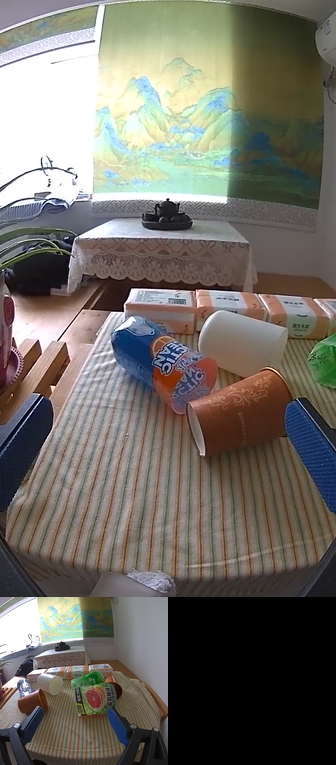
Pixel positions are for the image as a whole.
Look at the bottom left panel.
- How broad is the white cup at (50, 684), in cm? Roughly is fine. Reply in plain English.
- It measures about 7 cm.
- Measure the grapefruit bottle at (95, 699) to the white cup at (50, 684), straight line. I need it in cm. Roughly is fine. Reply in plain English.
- It comes to 18 cm.
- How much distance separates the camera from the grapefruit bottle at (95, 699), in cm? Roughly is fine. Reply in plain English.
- That's 20 cm.
